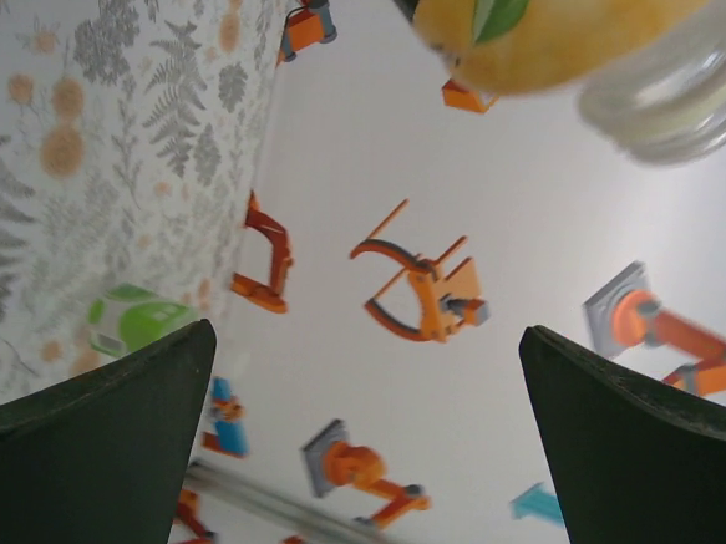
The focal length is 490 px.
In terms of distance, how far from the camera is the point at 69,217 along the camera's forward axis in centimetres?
41.0

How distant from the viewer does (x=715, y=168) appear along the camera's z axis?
602 mm

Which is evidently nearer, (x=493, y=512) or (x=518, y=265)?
(x=518, y=265)

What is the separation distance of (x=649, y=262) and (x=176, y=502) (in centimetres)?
67.4

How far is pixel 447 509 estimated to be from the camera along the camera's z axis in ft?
2.504

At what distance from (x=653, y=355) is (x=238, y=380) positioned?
0.628 m

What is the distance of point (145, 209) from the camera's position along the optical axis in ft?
1.642

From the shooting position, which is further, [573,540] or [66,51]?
[66,51]

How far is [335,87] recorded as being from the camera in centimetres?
69.8

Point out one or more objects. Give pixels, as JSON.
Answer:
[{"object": "greenish-clear bottle", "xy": [135, 323]}, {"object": "pale yellowish cap", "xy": [675, 91]}]

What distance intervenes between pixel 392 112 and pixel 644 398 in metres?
0.648

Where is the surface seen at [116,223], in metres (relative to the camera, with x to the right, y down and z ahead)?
(-0.233, -0.046, 0.465)

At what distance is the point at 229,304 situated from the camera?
77.3cm

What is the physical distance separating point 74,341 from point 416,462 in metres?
0.522

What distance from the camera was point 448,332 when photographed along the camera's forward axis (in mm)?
719

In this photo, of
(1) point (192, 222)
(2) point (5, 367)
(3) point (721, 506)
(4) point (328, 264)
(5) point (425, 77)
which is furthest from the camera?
(4) point (328, 264)

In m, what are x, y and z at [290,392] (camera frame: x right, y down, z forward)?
(-0.117, 0.196, 0.798)

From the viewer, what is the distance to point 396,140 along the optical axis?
691 mm
